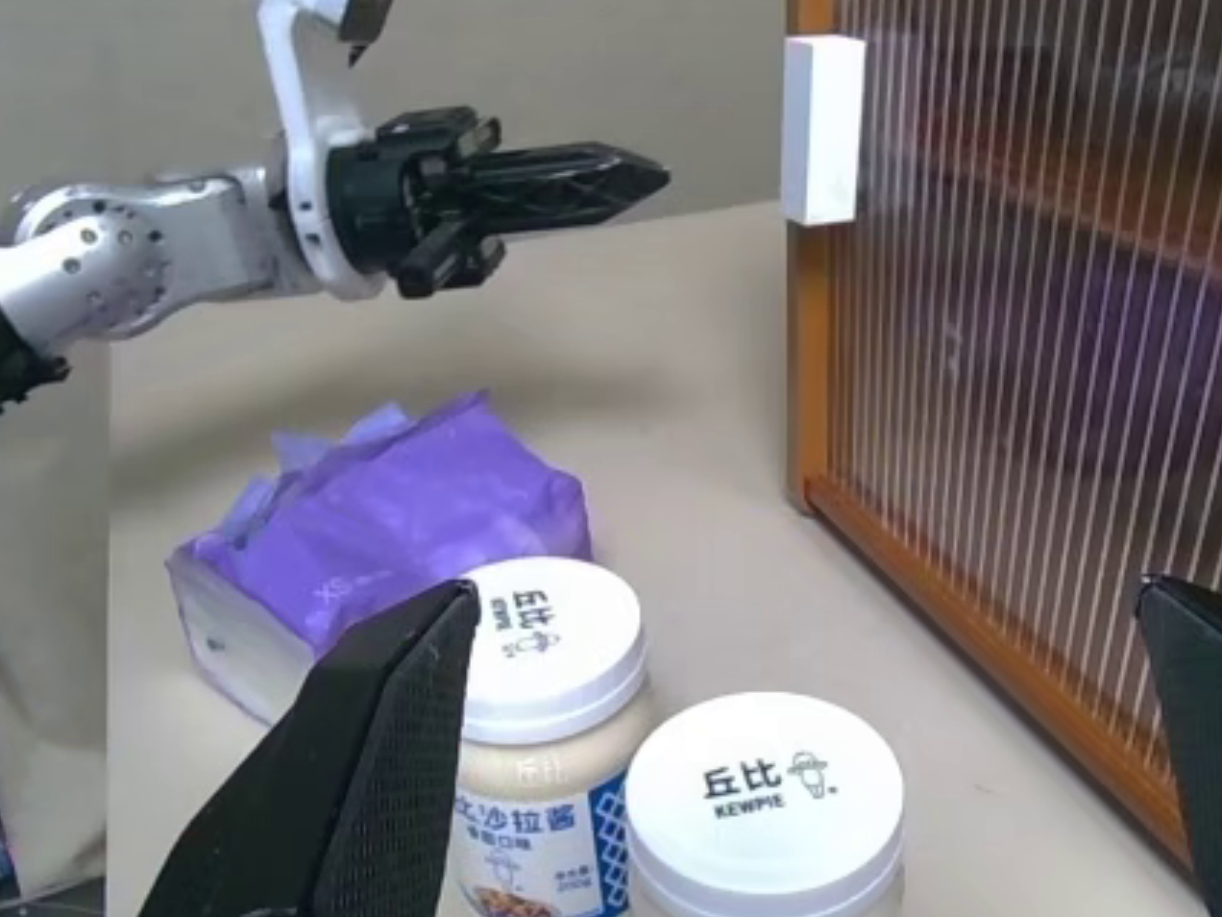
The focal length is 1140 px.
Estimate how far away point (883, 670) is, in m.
0.38
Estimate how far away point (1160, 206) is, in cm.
25.7
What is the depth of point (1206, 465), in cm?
26.2
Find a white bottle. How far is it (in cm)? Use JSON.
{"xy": [762, 797], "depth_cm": 21.9}
